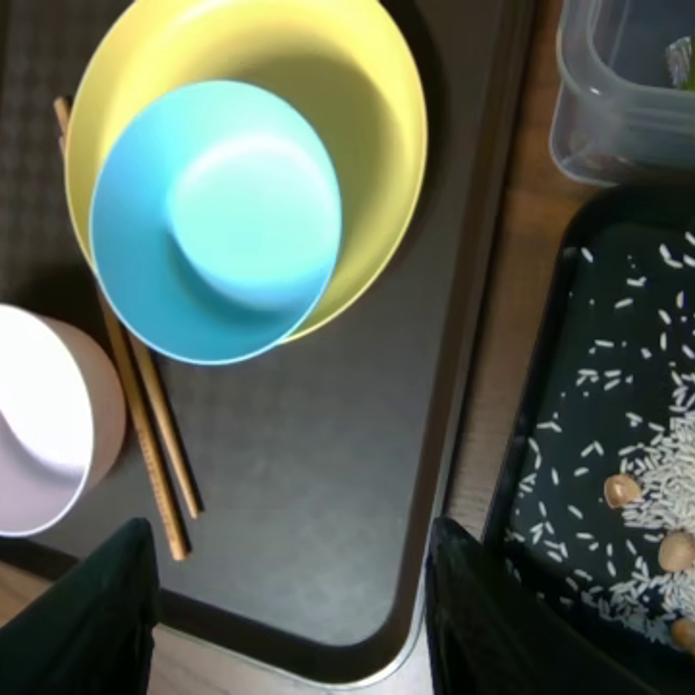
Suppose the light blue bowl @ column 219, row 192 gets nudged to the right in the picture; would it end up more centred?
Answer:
yes
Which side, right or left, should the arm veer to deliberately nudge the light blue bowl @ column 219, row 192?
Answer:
left
